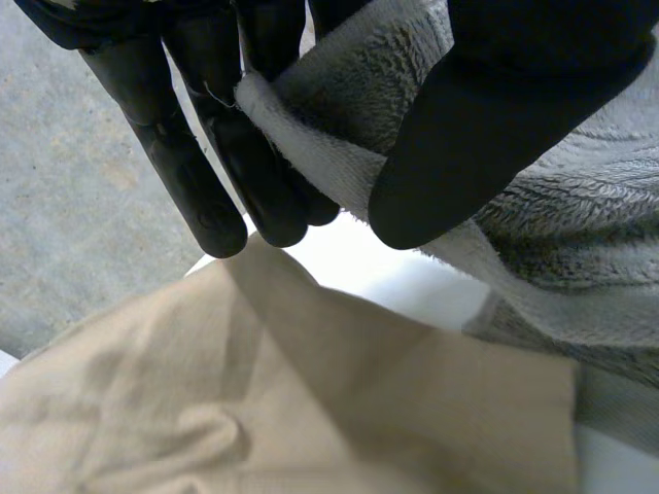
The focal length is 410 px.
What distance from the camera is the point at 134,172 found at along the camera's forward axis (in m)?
0.52

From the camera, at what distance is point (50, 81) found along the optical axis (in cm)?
46.1

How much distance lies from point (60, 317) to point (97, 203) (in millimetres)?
159

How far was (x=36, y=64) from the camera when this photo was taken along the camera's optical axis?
45.2cm

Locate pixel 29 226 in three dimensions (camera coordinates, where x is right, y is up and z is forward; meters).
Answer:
(-0.366, 0.029, 0.487)

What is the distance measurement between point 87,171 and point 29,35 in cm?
15.3

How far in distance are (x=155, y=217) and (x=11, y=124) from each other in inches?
7.23

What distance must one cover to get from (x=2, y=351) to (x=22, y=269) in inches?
4.17

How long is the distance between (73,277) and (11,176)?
0.451 feet

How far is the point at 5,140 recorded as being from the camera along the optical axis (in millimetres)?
459

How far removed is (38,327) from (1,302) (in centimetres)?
5.2

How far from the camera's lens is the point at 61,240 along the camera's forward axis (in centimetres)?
50.3

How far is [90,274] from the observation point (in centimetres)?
52.5

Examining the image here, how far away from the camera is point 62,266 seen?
0.51m

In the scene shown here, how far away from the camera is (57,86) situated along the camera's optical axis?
1.524 ft

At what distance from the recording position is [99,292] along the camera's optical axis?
21.05 inches

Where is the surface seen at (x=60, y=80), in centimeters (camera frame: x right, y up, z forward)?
(-31.3, 19.7, 46.4)

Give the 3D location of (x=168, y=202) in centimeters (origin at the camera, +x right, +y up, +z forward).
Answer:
(-21.7, 6.5, 54.1)
